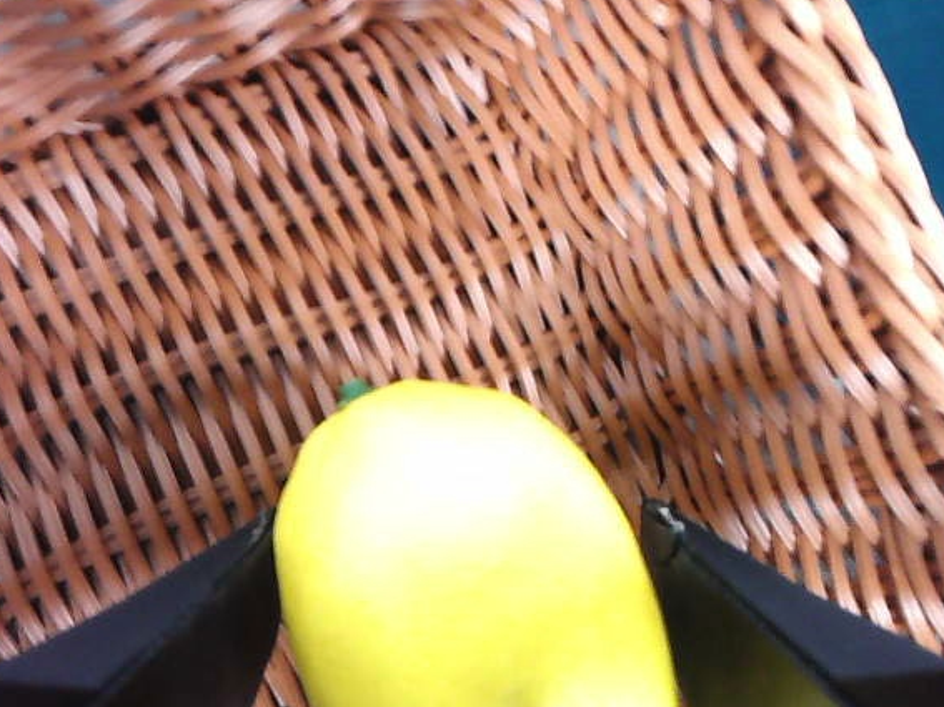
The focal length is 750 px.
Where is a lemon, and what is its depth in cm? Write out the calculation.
Location: (473, 614)
Edges: (280, 577), (648, 577)
Size in pixels = 648 - 280 = 368 px
Physical size ~ 5.2 cm
Distance from the camera = focal length * physical size / size in pixels = 750 * 5.2 / 368 = 10.6 cm
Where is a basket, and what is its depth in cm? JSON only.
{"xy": [628, 200], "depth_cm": 14.6}
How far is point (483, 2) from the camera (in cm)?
15.4
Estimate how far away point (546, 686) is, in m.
0.096
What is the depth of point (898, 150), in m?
0.114
